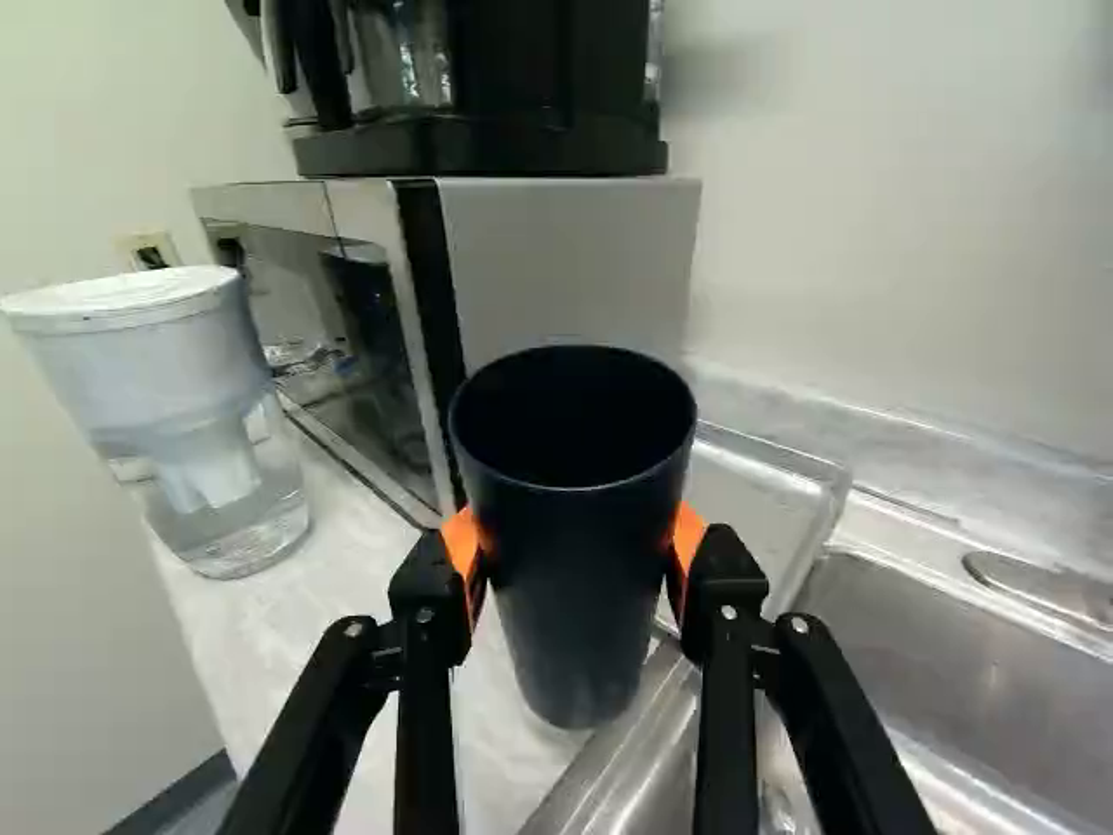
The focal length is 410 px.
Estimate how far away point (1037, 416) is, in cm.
39.8
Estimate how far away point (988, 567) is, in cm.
38.2
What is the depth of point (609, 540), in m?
0.111
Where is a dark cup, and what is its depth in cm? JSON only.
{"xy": [581, 592], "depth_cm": 12.3}
